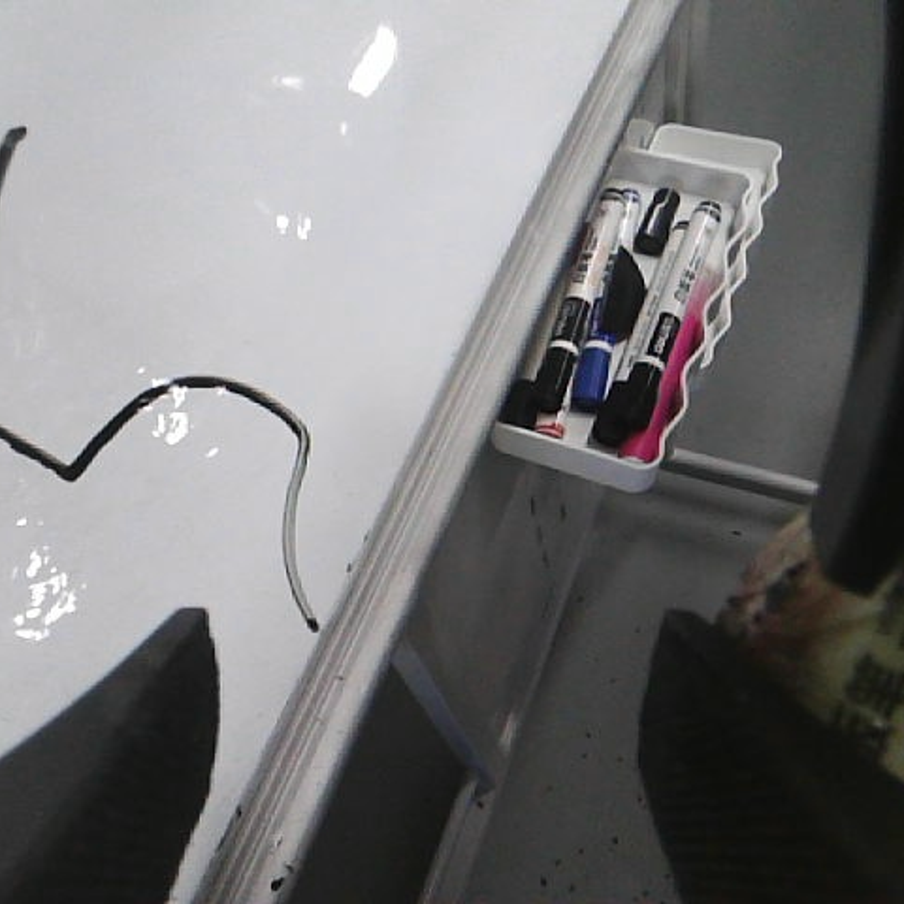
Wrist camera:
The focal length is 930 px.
Would the whiteboard seen at 270,196 get closer to the centre if the camera's view shifted right?
[A] yes [B] no
Answer: [B] no
To drop the whiteboard seen at 270,196 out of the shot soonest, which way should the camera pan, left or right?
[A] left [B] right
Answer: [B] right
